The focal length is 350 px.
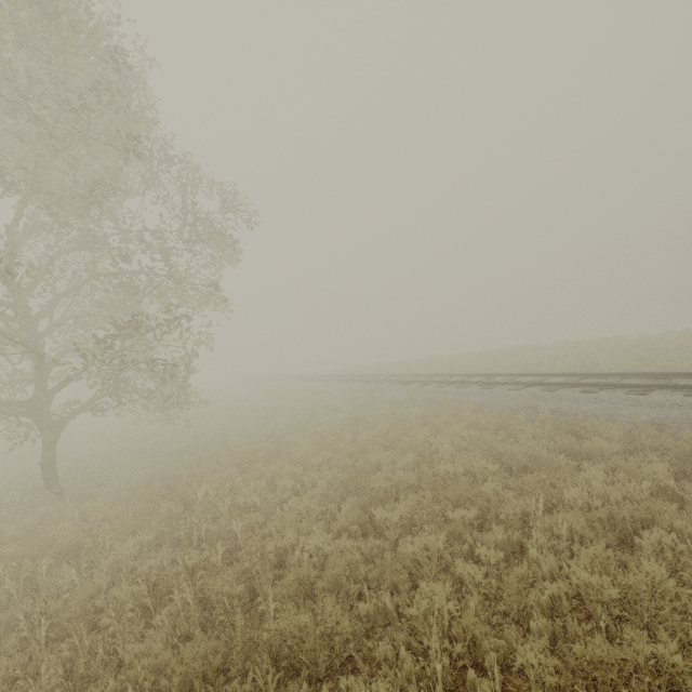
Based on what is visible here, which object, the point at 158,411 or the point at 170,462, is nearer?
the point at 170,462

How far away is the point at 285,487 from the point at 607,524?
21.0 ft

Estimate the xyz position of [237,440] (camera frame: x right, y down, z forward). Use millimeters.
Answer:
(-4139, 3604, 13180)

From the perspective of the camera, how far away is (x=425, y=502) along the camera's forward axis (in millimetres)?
6125

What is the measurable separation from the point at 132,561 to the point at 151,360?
532cm

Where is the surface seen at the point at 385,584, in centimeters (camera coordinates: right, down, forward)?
(55, 330, 479)

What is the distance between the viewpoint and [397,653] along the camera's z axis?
13.2ft

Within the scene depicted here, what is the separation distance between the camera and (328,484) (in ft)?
27.7

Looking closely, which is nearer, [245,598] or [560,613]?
[560,613]

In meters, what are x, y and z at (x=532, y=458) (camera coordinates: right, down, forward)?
(3.96, 2.40, 7.34)

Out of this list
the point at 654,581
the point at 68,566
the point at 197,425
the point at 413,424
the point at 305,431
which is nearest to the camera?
the point at 654,581

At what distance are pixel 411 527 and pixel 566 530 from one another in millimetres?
2487

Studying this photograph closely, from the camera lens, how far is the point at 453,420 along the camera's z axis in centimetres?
1086

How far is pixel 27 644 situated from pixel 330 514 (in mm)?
4725

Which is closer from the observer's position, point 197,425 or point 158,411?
point 158,411

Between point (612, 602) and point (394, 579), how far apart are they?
2.57 m

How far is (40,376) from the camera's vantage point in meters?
11.1

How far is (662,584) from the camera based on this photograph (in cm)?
381

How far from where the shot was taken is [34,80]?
28.8ft

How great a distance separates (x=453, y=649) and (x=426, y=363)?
79.1 feet

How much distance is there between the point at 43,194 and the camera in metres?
8.80

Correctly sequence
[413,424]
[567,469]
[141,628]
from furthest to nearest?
[413,424] > [567,469] > [141,628]
